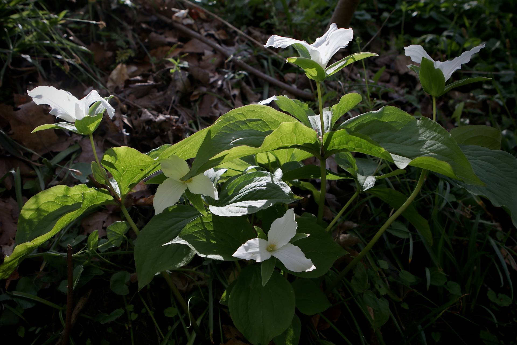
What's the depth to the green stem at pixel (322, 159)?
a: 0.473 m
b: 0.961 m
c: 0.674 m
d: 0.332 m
d: 0.332 m
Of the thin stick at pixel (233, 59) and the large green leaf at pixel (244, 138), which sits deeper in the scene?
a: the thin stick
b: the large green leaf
a: the thin stick
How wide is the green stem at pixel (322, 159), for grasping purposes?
0.005 m
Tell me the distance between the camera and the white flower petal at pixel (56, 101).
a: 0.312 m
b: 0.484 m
a: 0.312 m
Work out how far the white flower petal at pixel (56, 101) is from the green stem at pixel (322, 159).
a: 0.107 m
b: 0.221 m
b: 0.221 m
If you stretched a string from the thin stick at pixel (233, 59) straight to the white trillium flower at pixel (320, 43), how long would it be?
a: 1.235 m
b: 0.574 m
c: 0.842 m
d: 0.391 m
d: 0.391 m
